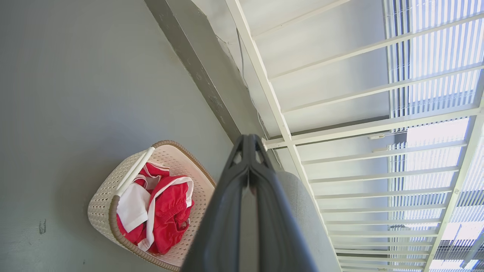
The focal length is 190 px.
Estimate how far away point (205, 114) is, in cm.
79.9
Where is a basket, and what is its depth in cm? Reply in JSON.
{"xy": [167, 153], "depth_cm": 45.7}
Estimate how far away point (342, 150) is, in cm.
111.7
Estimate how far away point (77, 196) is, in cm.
36.1
